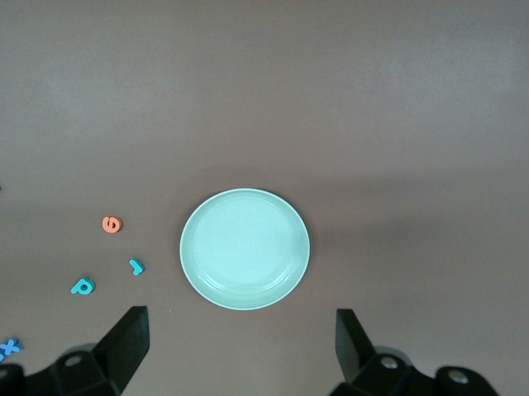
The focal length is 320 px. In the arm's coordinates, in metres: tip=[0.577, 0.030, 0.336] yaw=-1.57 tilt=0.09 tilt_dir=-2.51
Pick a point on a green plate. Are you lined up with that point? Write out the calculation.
Green plate: pixel (245, 248)
Spot straight below the gripper: (245, 198)
Error right in the picture ≈ -0.002 m
Error up in the picture ≈ -0.083 m
Picture right, in the arm's axes = (cos(yaw), sin(yaw)) = (cos(-1.57), sin(-1.57)) = (0.001, -1.000)
Picture up, in the arm's axes = (-sin(yaw), cos(yaw)) = (1.000, 0.001)
Move = error right × picture right + error up × picture up = -0.002 × (0.001, -1.000) + (-0.083) × (1.000, 0.001) = (-0.083, 0.002) m
Target = tip + move = (0.577, 0.030) + (-0.083, 0.002) = (0.494, 0.032) m
Length of the move = √((-0.083)² + 0.002²) = 0.083 m
Lined up (within 0.02 m)? 0.083 ≥ 0.02, so no
